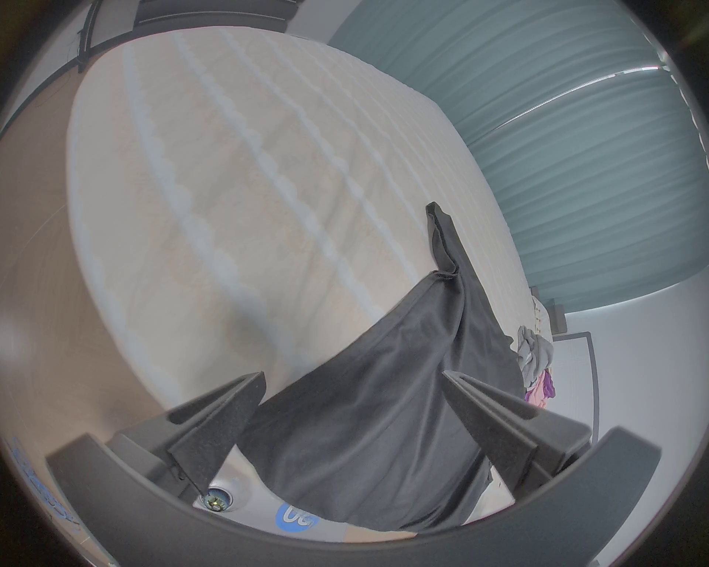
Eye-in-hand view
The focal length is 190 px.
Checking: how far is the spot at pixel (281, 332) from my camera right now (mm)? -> 120 mm.
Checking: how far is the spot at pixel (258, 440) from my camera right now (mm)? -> 87 mm.
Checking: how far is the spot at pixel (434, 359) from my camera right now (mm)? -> 168 mm.
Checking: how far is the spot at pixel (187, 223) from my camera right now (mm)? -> 95 mm.
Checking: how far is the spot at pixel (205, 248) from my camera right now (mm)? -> 101 mm.
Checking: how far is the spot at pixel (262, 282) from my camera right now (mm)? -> 119 mm.
